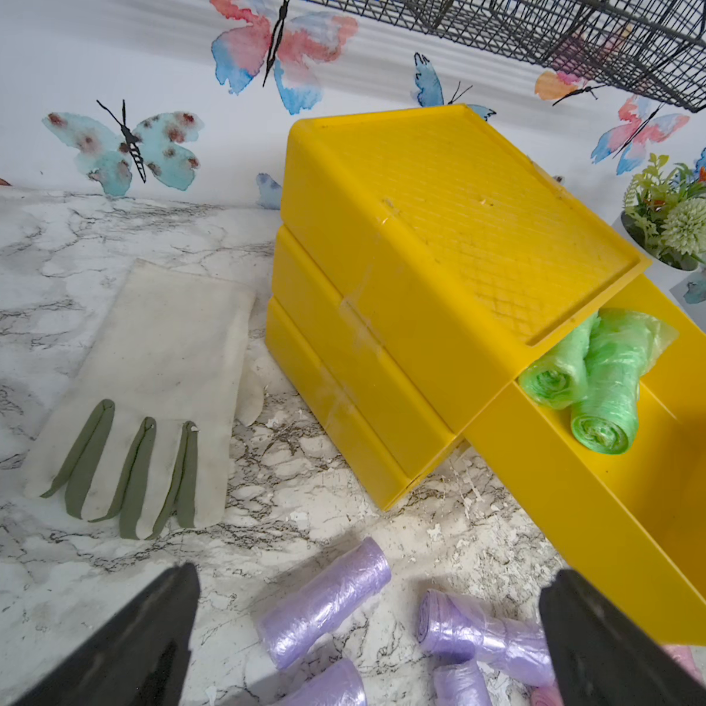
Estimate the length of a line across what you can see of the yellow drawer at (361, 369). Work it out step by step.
Actual size ≈ 20.0 cm
Endpoints: (274, 263), (438, 463)
Size in pixels = √((438 - 274)² + (463 - 263)²) = 259 px
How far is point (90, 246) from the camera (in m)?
0.432
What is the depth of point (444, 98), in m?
0.499
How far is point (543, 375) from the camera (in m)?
0.256
